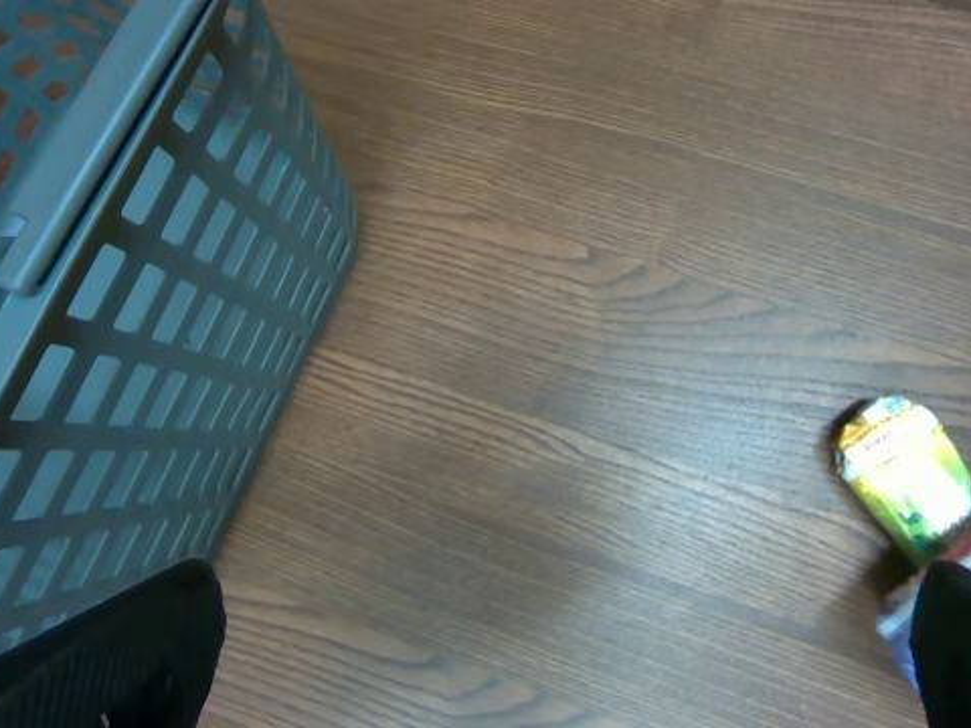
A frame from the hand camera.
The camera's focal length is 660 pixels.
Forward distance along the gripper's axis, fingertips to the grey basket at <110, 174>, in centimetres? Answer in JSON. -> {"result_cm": 12.4}
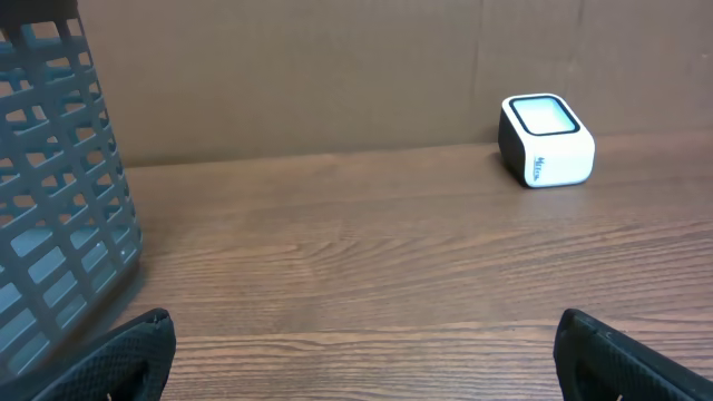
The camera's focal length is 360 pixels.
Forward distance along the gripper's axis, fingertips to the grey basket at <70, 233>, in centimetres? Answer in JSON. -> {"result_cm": 15.7}
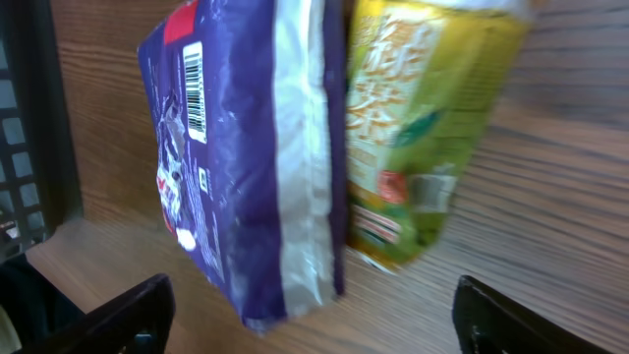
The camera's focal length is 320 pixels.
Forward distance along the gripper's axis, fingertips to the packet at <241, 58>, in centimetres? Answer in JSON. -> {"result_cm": 3.3}
